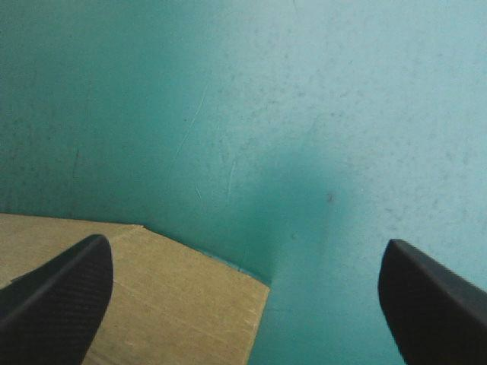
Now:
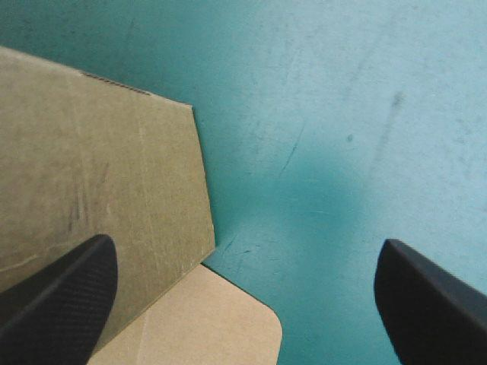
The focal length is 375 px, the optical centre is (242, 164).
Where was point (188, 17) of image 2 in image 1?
[127, 143]
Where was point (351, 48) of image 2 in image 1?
[280, 155]
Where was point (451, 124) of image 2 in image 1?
[380, 214]
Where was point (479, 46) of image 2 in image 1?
[392, 141]
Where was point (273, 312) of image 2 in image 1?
out of view
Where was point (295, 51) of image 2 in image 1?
[230, 163]
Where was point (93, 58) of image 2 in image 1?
[44, 192]
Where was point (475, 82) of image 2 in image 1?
[394, 174]
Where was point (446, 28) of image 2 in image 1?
[360, 128]
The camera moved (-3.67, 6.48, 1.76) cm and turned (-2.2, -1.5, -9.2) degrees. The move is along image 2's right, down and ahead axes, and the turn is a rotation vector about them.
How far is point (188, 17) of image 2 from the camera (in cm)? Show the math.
Match in image 1: (127, 143)
Lens distortion: small
Corrected for the turn = (127, 143) rotated by (2.2, 1.5, 9.2) degrees = (143, 111)
Parallax in y = 111 - 17 = 94 px
Pixels from centre = 111 - 164 = -53 px
Depth = (focal length * move down - pixels from centre * move ahead) / parallax = (375 * 6.48 - (-53) * 1.76) / 94 = (2430 - (-93.28)) / 94 = 2523.28 / 94 = 26.8 cm
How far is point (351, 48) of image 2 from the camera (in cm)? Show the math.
Match in image 1: (280, 155)
Lens distortion: small
Corrected for the turn = (280, 155) rotated by (2.2, 1.5, 9.2) degrees = (292, 148)
Parallax in y = 148 - 48 = 100 px
Pixels from centre = 148 - 164 = -16 px
Depth = (focal length * move down - pixels from centre * move ahead) / parallax = (375 * 6.48 - (-16) * 1.76) / 100 = (2430 - (-28.16)) / 100 = 2458.16 / 100 = 24.6 cm
